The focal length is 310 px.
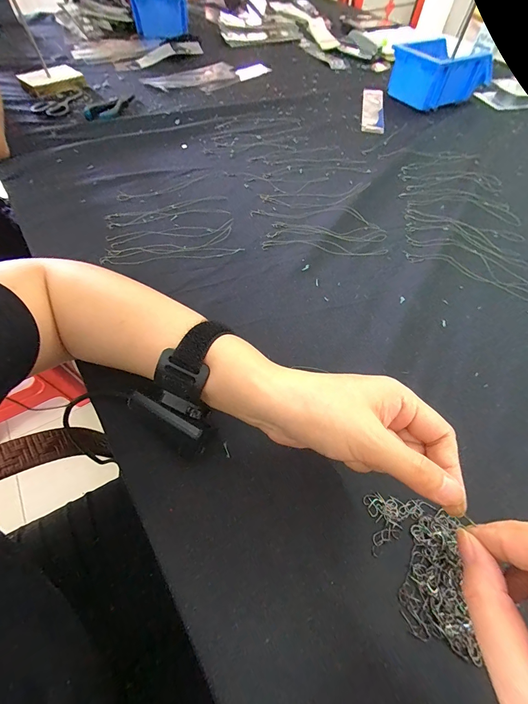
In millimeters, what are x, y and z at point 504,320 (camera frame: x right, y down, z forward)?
(266, -34, 346)

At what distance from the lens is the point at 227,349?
0.687 feet

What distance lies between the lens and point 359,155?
1.725 ft

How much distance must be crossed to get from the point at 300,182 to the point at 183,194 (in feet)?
0.581

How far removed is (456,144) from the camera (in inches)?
22.04

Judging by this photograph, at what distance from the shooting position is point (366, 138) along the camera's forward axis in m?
0.561

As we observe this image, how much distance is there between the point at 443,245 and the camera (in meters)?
0.402

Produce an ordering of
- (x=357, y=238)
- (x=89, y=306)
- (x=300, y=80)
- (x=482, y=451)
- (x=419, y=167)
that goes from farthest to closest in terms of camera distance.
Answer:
(x=300, y=80) > (x=419, y=167) > (x=357, y=238) > (x=482, y=451) > (x=89, y=306)

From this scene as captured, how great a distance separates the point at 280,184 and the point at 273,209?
0.068 metres

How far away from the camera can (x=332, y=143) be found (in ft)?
1.777

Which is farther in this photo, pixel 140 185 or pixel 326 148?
pixel 326 148

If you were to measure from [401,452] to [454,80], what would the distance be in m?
0.773

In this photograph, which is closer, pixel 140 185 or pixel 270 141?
pixel 140 185

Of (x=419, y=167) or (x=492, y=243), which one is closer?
(x=492, y=243)

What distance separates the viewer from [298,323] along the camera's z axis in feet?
1.084

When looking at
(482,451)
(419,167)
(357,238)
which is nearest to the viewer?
(482,451)

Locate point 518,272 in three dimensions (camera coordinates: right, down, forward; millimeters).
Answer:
(318, -99, 391)

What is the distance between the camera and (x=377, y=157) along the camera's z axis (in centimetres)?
52.7

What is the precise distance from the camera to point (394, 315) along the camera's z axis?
0.342m

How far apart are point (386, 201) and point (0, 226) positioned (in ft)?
2.362

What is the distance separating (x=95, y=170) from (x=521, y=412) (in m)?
0.614

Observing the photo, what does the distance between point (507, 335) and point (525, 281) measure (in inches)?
4.07

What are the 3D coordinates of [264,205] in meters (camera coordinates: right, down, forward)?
(0.000, -0.206, 0.440)
